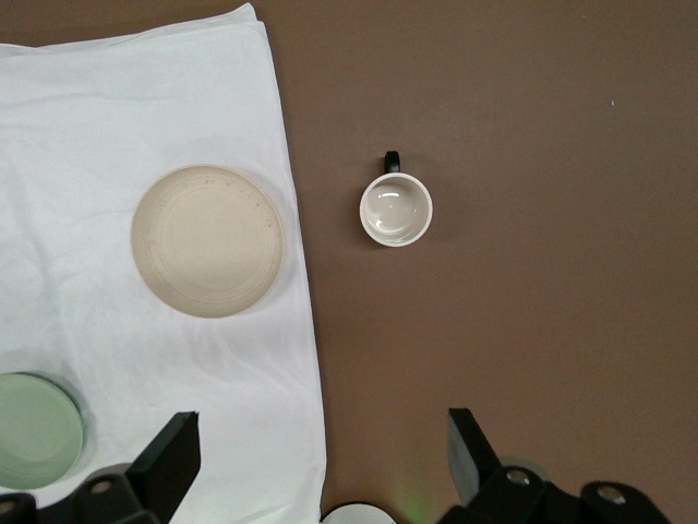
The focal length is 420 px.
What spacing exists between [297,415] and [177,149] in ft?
1.48

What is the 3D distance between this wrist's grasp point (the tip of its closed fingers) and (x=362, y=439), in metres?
0.58

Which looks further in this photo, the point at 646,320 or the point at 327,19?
the point at 646,320

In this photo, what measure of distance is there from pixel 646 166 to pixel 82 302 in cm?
88.1

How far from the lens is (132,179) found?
0.62 meters

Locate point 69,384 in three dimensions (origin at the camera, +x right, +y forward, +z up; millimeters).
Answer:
(-455, 673, -195)

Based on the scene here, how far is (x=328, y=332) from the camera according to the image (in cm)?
66.5

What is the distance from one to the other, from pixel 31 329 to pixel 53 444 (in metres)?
0.20

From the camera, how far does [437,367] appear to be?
674 mm

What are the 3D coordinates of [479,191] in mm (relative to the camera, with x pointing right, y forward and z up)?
(190, 628, 107)

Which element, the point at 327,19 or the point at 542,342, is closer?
the point at 327,19

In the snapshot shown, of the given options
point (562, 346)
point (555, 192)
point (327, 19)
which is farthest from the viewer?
point (562, 346)

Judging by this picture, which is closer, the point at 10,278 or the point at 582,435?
the point at 10,278

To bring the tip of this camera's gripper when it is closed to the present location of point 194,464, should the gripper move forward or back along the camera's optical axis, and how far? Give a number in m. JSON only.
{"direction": "back", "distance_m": 0.020}

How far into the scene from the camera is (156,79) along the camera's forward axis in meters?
0.60

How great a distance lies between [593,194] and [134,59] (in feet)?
2.29

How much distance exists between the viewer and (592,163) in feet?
2.03

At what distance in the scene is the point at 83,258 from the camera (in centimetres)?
64.0

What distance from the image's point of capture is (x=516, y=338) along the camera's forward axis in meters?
0.67

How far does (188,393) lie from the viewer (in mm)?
674

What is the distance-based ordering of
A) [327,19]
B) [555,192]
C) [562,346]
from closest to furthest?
[327,19] → [555,192] → [562,346]

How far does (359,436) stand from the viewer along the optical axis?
69.6cm

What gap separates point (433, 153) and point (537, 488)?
0.57m

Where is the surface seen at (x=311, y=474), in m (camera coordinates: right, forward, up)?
(-0.067, 0.701, -0.351)

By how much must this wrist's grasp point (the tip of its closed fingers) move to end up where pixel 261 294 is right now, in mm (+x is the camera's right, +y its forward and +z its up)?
(-125, 471, 14)

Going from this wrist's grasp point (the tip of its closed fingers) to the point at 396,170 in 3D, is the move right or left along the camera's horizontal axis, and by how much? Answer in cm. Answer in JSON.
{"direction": "right", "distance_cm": 7.3}

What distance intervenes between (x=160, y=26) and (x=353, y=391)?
0.61 metres
